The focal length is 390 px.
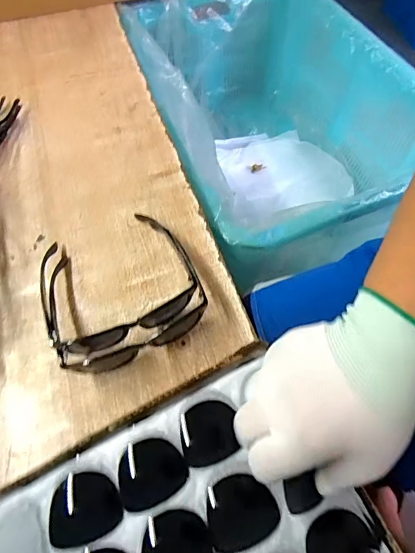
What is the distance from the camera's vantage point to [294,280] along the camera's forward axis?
0.498 meters

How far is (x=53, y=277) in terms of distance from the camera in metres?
0.481

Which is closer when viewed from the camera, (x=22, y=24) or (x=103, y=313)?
(x=103, y=313)

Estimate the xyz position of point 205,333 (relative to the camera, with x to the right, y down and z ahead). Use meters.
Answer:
(-0.001, 0.056, 0.451)

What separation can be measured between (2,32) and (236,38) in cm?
53.3

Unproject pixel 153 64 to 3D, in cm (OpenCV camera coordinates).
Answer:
(-11.0, -42.6, 72.1)

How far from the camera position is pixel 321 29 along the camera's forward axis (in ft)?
2.615

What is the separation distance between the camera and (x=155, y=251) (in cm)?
49.2

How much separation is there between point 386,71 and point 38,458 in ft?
2.690

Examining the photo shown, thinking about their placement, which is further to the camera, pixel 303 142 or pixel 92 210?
pixel 303 142

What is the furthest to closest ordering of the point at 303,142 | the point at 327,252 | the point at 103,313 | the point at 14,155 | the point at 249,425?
the point at 303,142 > the point at 327,252 > the point at 14,155 > the point at 103,313 > the point at 249,425

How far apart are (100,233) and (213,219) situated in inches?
5.91

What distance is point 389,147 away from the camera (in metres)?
0.793

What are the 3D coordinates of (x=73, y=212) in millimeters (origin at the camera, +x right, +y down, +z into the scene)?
(-177, -89, 520)

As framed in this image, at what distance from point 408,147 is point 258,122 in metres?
0.483

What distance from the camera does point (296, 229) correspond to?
53.4 cm

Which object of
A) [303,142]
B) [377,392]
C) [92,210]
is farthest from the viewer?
[303,142]

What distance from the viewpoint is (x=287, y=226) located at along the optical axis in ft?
1.749

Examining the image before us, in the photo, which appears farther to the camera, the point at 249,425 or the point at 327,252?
the point at 327,252

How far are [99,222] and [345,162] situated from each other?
660 mm

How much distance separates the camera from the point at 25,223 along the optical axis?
0.515 m

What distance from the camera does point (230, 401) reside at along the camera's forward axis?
0.373m

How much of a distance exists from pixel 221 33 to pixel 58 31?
0.387 meters
